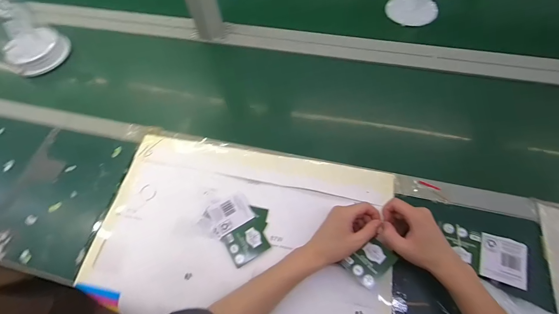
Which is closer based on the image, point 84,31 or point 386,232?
point 386,232

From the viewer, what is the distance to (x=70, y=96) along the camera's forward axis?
887 mm

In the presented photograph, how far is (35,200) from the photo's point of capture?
0.573 meters

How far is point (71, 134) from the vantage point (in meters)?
0.641

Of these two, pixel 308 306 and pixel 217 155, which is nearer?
pixel 308 306

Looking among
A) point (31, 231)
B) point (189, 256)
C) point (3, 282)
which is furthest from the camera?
point (3, 282)

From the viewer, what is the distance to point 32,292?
849 millimetres

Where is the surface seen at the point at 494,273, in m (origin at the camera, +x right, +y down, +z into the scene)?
(0.339, 0.184, 0.437)

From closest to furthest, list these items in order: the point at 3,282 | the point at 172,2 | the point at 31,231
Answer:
the point at 31,231 → the point at 3,282 → the point at 172,2

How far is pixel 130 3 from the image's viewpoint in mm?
1187

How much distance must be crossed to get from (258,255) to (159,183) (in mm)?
257

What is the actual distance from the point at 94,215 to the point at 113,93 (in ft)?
1.740

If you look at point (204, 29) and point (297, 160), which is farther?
point (204, 29)

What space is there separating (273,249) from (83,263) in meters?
0.351

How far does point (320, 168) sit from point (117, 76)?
770mm

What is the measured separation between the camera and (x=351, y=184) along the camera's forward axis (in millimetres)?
543

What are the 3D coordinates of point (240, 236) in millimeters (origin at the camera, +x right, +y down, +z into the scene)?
(-72, 145, 508)

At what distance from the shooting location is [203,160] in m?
0.591

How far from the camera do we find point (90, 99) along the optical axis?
36.31 inches

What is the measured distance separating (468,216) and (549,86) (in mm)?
475

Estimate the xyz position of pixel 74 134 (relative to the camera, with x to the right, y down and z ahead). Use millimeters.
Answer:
(-474, -51, 641)

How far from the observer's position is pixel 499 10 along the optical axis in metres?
0.905

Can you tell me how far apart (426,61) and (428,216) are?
1.559 feet
